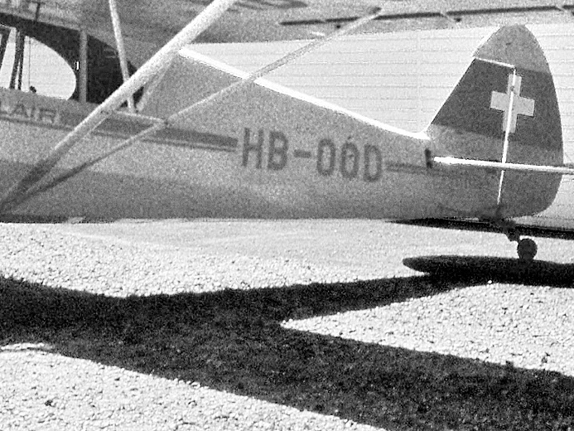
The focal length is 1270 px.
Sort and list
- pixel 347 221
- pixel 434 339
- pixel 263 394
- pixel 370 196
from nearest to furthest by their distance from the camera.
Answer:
pixel 263 394, pixel 434 339, pixel 370 196, pixel 347 221

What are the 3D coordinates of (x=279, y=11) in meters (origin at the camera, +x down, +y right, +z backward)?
(-1.25, -0.04, -7.78)

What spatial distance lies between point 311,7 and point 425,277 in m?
2.82

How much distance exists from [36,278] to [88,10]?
2.29 meters

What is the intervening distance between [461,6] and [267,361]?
90.7 inches

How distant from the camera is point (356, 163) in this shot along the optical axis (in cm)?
890

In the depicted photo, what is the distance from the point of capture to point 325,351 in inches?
266

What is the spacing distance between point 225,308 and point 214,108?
1.30 meters

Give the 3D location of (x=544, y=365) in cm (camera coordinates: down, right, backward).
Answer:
(74, 128, -658)

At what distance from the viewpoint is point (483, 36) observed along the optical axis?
1331 cm

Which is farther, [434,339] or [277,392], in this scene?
[434,339]

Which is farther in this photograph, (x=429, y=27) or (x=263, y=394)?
(x=429, y=27)

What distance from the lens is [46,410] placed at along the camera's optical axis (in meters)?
5.34

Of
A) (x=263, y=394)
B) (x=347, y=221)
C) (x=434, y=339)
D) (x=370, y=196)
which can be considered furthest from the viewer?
(x=347, y=221)

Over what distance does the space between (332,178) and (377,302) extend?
0.90m

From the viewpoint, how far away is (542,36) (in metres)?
12.7

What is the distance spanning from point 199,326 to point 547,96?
13.1ft

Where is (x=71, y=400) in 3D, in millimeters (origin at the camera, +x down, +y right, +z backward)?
(807, -936, -5515)

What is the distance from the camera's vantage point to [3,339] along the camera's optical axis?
6.84 meters

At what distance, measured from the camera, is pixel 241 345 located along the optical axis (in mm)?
6863

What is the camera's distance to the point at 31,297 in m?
8.28

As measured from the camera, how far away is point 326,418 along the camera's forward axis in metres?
5.38

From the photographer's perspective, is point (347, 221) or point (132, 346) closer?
point (132, 346)
